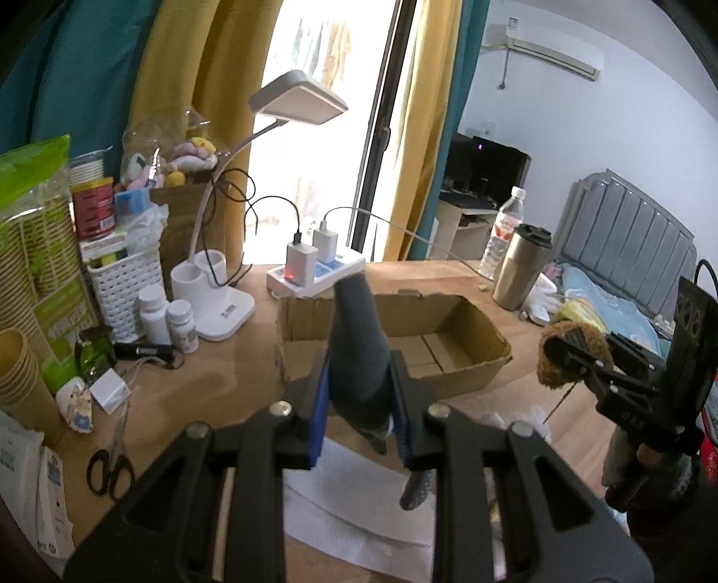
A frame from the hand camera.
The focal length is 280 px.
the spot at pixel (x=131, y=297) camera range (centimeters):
24.1
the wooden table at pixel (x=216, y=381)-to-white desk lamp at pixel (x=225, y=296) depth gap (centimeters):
9.9
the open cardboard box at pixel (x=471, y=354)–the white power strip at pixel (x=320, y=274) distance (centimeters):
26.5
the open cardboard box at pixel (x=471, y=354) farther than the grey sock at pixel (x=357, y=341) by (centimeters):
25.4
